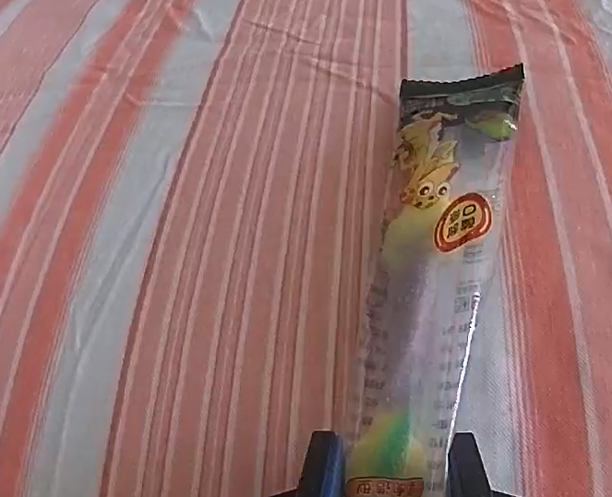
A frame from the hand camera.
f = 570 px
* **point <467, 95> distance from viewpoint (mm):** 167
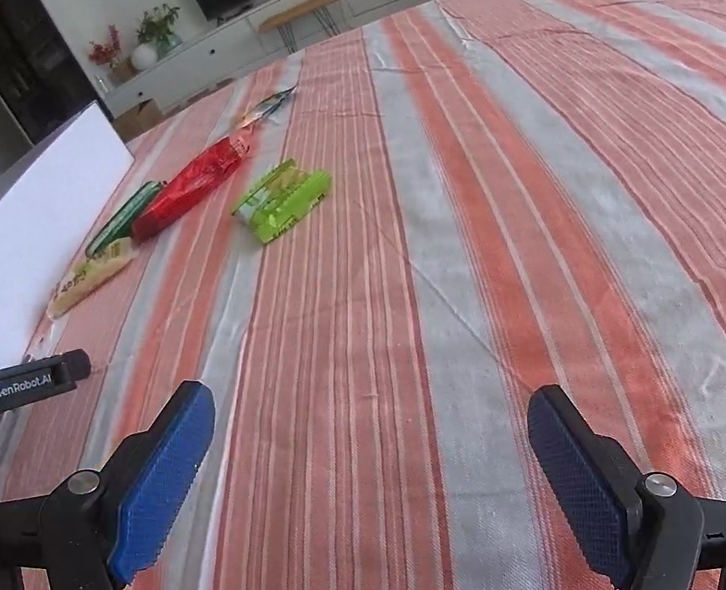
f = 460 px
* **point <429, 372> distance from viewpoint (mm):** 165
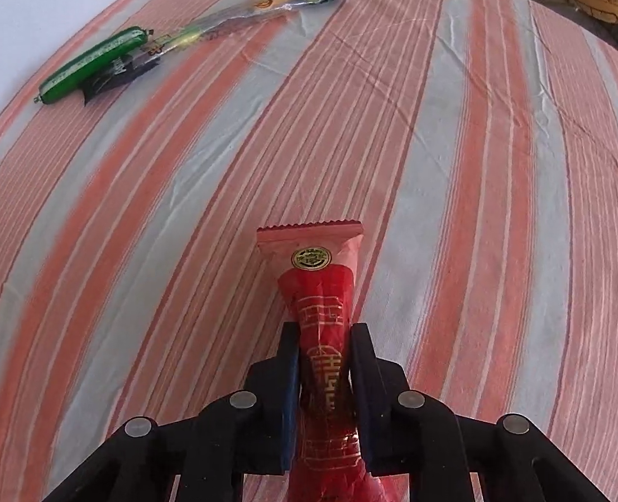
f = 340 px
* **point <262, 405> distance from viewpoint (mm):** 78
